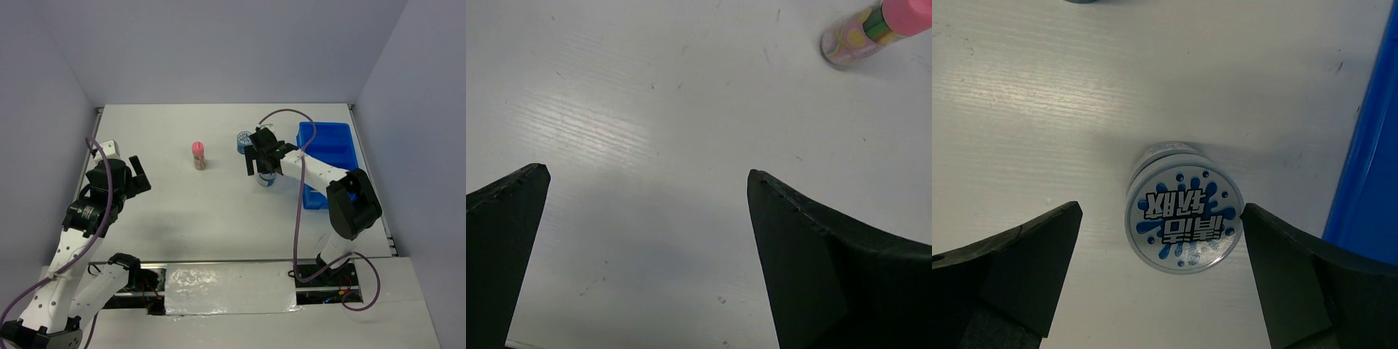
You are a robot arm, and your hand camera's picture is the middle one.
The gripper's remaining advance to be level with the pink-topped tube seen at (887, 16) is 0.182 meters.
The side of the gripper that the pink-topped tube seen at (887, 16) is on is the right.
